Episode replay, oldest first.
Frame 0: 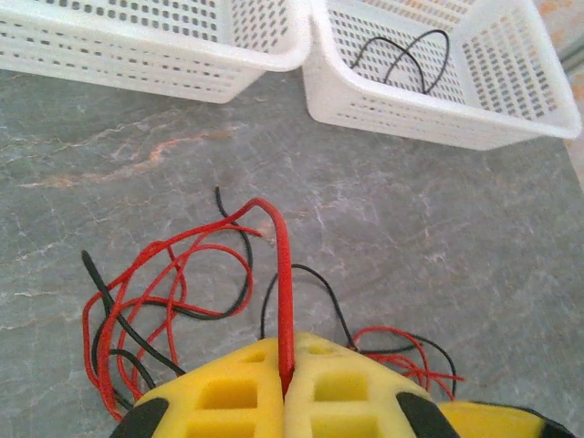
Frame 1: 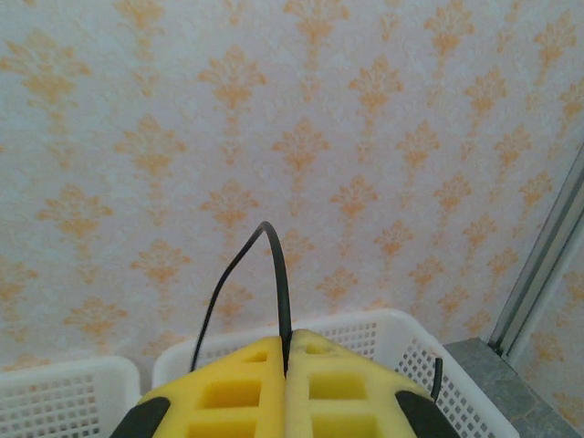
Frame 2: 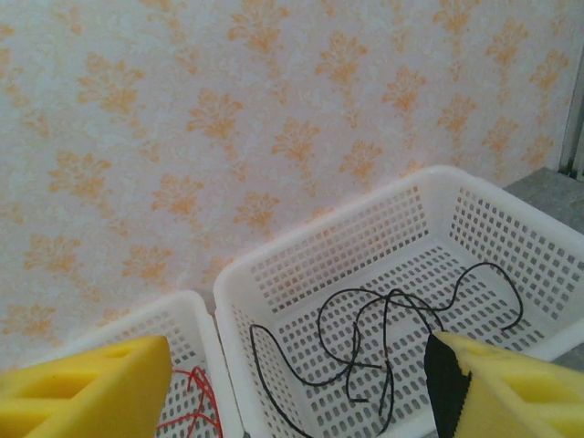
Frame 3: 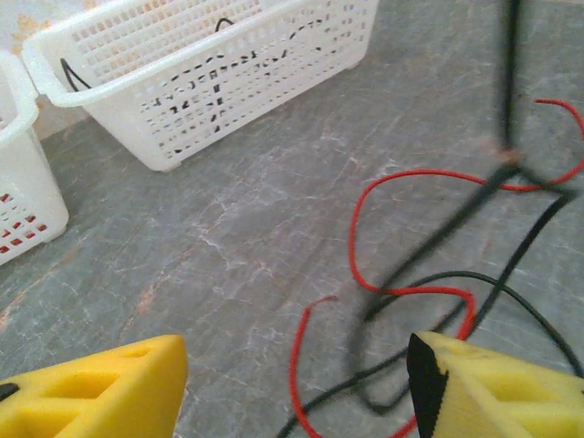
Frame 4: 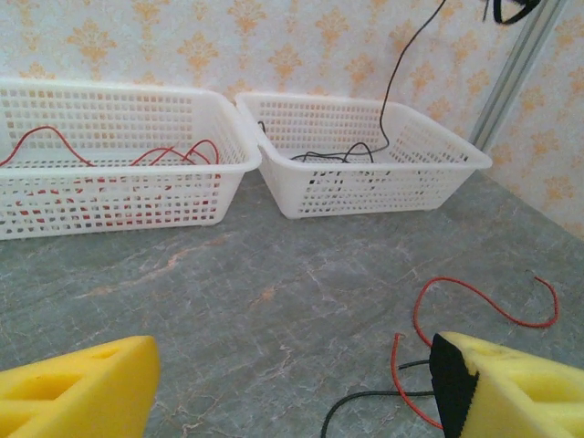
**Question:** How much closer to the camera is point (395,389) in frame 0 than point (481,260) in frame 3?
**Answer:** 152 mm

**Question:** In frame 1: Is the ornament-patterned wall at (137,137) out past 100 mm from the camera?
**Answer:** Yes

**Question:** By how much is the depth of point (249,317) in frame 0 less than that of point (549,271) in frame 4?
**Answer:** 214 mm

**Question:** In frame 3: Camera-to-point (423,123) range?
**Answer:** 318 mm

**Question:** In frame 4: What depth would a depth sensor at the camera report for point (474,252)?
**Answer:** 514 mm

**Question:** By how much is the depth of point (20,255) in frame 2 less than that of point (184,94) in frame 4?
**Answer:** 197 mm

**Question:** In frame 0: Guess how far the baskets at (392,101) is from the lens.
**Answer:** 299 mm

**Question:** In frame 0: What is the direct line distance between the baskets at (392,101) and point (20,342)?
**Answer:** 323 mm

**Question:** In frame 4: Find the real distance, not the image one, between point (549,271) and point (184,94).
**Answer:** 601 mm

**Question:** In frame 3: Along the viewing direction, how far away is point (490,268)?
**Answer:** 211 mm

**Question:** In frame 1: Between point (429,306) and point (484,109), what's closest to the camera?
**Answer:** Point (484,109)

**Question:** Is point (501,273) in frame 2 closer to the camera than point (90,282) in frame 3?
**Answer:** No

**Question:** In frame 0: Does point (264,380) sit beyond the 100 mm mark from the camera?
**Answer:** No

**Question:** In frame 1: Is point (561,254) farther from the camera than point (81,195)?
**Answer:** Yes

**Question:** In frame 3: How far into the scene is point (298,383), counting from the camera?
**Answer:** 189 mm

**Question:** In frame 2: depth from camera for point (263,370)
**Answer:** 375 mm

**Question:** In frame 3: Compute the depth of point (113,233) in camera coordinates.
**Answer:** 302 mm

